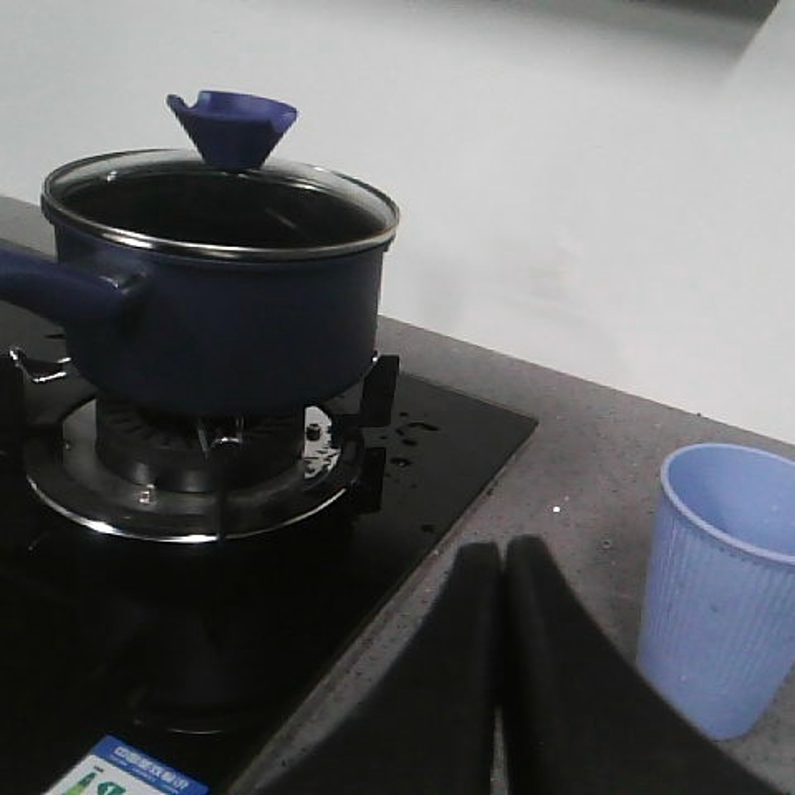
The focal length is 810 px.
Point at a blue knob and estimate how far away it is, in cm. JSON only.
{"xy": [232, 125], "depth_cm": 36.4}
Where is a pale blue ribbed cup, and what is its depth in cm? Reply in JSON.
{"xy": [751, 583], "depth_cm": 29.4}
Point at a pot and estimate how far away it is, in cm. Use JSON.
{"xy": [224, 305], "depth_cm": 34.6}
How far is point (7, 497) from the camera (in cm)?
40.5
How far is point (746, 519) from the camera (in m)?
0.363
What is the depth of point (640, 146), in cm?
59.3
